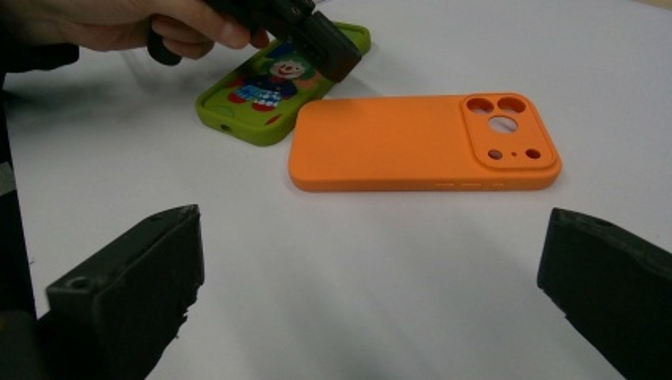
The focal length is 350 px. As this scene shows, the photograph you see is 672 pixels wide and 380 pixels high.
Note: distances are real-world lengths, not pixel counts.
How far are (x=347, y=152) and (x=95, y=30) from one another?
190mm

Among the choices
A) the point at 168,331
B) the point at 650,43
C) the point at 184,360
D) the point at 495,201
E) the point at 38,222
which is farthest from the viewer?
the point at 650,43

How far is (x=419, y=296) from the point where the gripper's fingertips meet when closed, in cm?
6.8

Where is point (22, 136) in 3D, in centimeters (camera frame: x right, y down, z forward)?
(-24.6, -4.2, 26.9)

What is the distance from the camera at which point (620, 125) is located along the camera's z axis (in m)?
0.213

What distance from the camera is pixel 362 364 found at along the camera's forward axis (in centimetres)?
14.1

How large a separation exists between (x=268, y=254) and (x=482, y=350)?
108 mm

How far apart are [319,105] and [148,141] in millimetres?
127

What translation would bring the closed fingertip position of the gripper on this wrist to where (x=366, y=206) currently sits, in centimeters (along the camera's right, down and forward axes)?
(0.8, 0.3, 8.0)

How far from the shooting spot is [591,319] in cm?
7.5

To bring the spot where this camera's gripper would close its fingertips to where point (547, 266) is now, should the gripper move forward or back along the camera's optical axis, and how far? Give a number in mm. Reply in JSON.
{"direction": "back", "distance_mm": 27}

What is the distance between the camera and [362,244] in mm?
177

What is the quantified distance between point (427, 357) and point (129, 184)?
0.667 ft

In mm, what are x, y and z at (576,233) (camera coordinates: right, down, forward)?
(54, 10, 77)

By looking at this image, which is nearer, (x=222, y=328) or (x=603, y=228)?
(x=603, y=228)

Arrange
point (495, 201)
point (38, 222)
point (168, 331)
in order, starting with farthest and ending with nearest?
point (38, 222) > point (495, 201) > point (168, 331)

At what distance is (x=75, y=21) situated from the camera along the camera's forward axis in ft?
0.722

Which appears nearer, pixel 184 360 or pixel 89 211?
pixel 184 360

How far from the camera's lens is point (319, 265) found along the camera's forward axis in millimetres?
172

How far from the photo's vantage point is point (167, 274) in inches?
2.85

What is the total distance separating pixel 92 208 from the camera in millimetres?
212

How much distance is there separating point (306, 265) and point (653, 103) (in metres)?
0.245

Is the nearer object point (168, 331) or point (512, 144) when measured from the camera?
point (168, 331)

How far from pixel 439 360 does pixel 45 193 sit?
10.15 inches

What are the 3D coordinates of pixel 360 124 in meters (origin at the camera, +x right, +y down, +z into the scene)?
(0.016, -0.042, 0.221)

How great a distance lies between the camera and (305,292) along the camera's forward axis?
0.164 metres

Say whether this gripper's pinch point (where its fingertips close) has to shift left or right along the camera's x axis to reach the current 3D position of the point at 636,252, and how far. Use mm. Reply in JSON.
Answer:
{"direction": "right", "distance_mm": 49}
